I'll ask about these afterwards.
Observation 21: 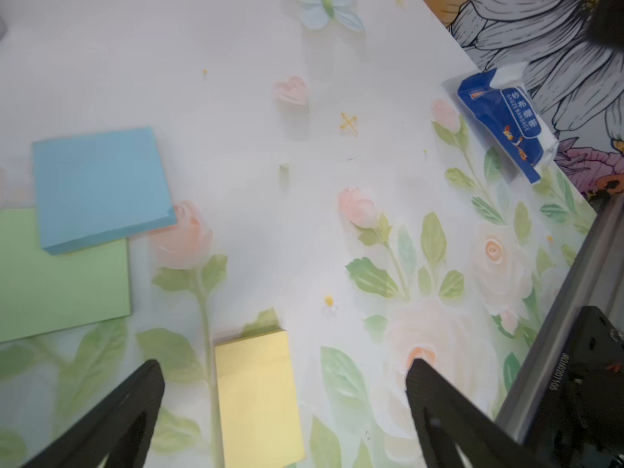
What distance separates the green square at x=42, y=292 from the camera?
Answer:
Around 15.3 centimeters
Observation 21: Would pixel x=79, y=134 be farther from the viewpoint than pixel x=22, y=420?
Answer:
Yes
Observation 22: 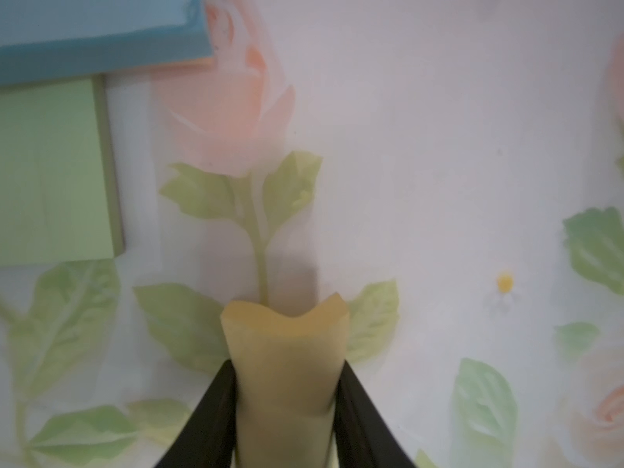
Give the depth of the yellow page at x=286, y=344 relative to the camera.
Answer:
Around 7.4 centimeters
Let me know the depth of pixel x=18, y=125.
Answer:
Around 7.1 centimeters
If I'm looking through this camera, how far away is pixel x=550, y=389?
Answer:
Around 13.6 centimeters
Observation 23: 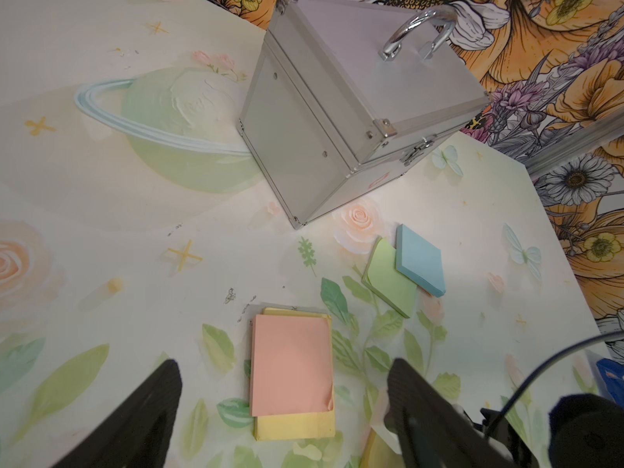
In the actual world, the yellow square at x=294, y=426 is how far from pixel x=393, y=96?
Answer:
Around 28.7 centimeters
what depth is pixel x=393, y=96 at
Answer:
Around 23.7 centimeters
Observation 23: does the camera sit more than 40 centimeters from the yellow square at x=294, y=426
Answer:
No
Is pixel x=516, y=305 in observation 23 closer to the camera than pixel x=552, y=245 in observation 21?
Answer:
No
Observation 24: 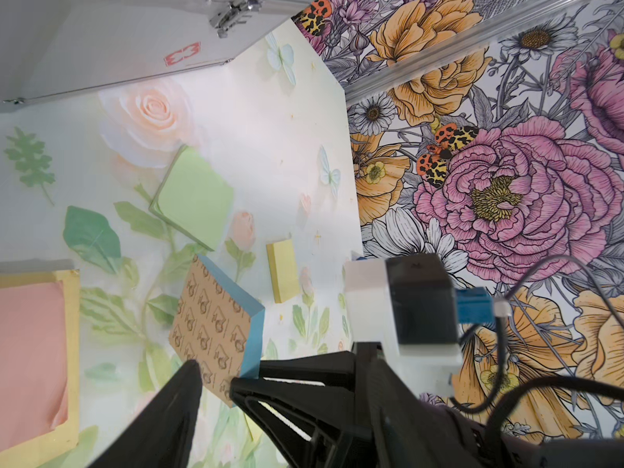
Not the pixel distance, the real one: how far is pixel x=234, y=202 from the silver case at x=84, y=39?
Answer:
Around 20.1 centimeters
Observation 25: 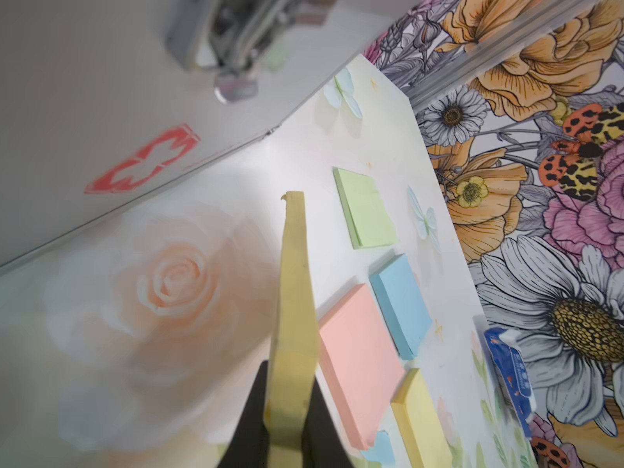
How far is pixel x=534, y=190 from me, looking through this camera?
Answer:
Around 54.9 centimeters
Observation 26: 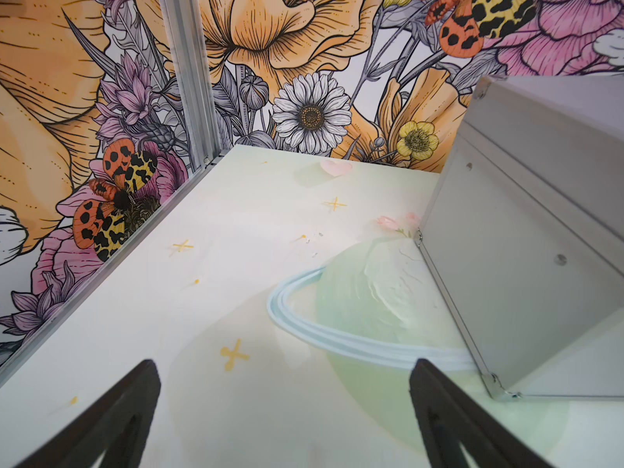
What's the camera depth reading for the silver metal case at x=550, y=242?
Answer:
Around 16.7 centimeters
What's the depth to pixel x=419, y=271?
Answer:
Around 29.2 centimeters
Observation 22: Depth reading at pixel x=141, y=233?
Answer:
Around 8.6 centimeters
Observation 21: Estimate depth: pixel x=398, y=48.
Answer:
Around 35.2 centimeters
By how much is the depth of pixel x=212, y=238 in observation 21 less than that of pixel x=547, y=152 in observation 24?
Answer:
40.6 centimeters
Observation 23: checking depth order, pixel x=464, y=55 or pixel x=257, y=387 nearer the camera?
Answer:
Pixel x=257, y=387
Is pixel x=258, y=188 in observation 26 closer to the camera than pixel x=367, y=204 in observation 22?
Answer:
No
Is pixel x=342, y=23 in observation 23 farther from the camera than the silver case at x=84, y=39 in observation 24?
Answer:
Yes
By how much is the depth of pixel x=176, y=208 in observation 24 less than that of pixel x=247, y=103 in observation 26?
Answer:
19.8 centimeters
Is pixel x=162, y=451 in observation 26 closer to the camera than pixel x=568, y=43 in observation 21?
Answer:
Yes
